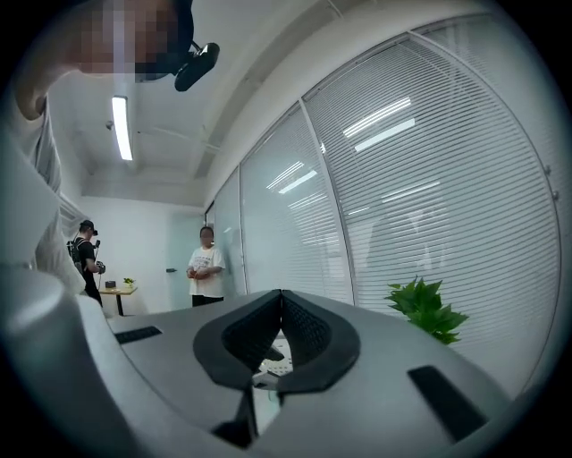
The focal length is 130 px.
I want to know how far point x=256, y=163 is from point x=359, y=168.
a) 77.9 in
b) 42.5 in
b)
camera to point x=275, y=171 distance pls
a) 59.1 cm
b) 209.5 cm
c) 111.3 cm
c)
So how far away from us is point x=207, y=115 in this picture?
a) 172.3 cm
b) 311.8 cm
a)
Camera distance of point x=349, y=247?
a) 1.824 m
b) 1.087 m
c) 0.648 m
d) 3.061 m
c)
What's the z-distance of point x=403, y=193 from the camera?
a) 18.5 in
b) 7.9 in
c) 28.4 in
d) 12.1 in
a)
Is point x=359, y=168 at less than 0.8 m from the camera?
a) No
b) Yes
b)
